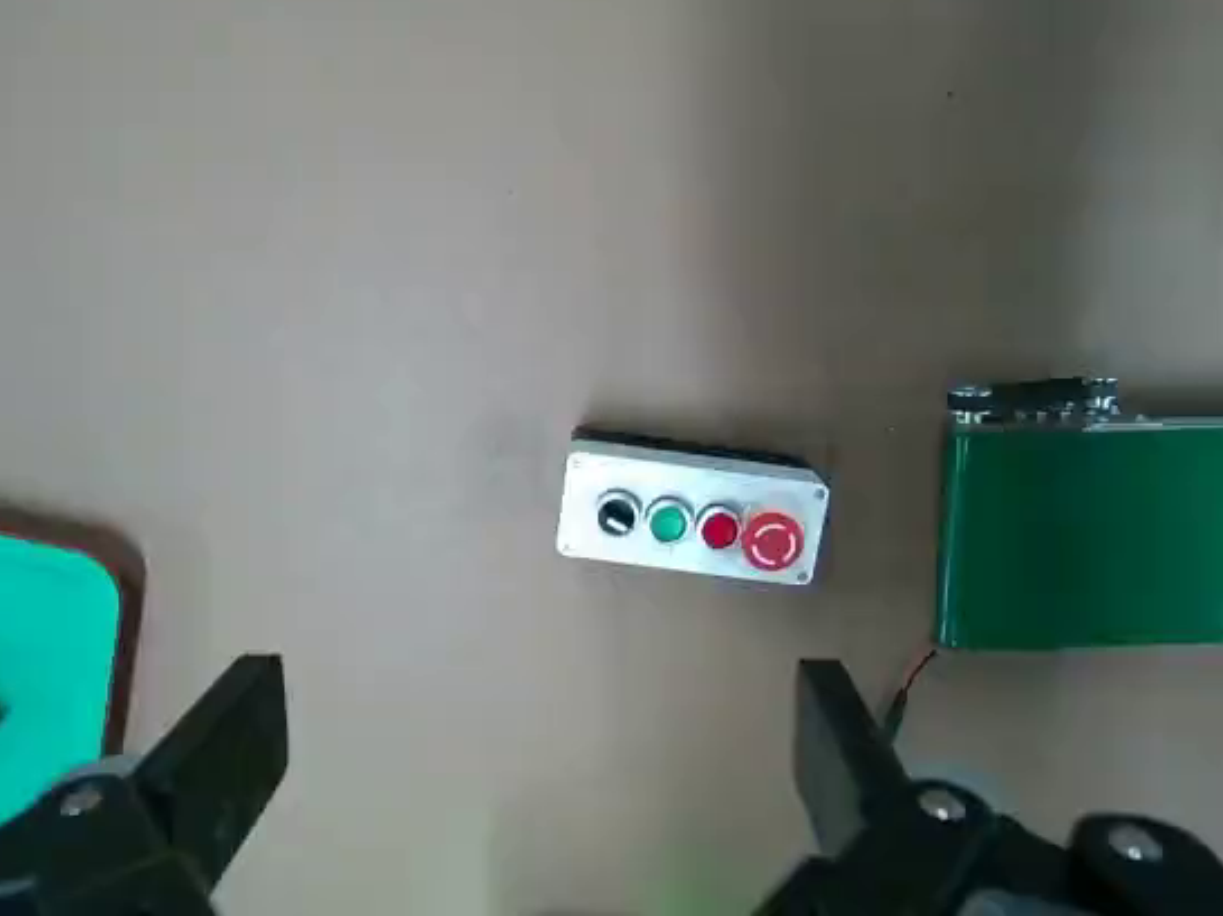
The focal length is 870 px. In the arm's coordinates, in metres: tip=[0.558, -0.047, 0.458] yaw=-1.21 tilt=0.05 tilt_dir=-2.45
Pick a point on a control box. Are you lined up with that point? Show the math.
Control box: pixel (688, 520)
Where the gripper would land: (580, 348)
Offset right in the image: about 0.068 m
Offset up in the image: about -0.102 m
Image right, in the arm's axes = (cos(yaw), sin(yaw)) = (cos(-1.21), sin(-1.21)) = (0.353, -0.936)
Image up, in the arm's axes = (-sin(yaw), cos(yaw)) = (0.936, 0.353)
Move = offset right * image right + offset up * image up = 0.068 * (0.353, -0.936) + (-0.102) * (0.936, 0.353) = (-0.071, -0.100) m
New position = tip + move = (0.558, -0.047) + (-0.071, -0.100) = (0.487, -0.147) m
Distance to move = sqrt((-0.071)^2 + (-0.100)^2) = 0.123 m
Lined up (within 0.02 m)? 0.123 >= 0.02, so no
